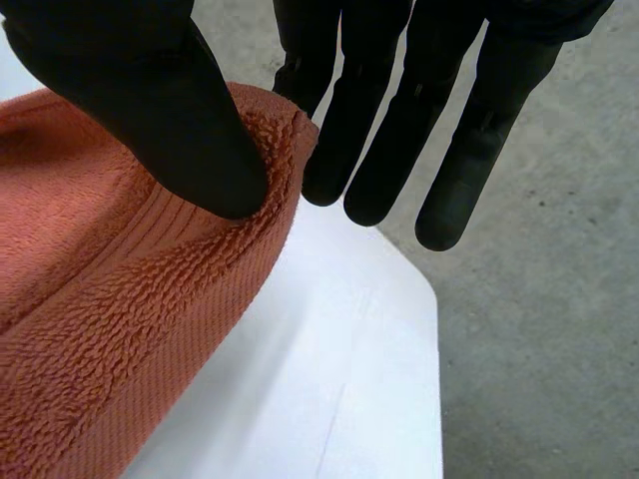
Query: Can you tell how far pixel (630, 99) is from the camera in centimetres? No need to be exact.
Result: 51 cm
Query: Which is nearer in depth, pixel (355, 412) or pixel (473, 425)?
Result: pixel (355, 412)
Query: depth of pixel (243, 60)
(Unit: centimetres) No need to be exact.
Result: 62 cm
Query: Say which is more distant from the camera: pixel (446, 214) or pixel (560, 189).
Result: pixel (560, 189)
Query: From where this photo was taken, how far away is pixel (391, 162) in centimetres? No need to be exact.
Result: 14 cm
